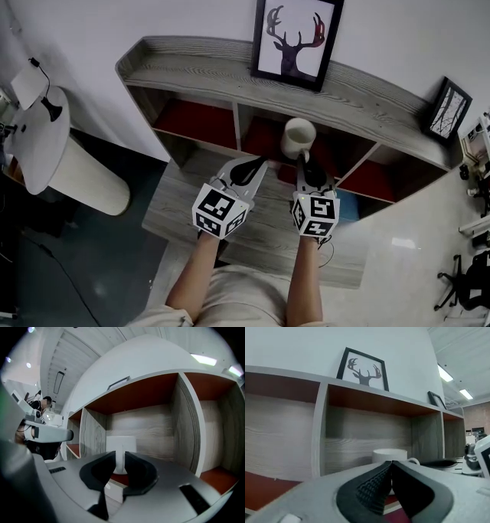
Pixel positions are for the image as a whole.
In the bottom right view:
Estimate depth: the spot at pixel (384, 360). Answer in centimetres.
33.8 cm
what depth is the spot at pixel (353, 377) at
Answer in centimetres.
24.7 cm
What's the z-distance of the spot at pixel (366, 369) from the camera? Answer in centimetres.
27.6 cm
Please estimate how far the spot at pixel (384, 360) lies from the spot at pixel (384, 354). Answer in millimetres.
38 mm
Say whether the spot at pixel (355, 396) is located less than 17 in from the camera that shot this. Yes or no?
yes
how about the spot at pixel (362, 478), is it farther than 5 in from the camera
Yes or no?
no
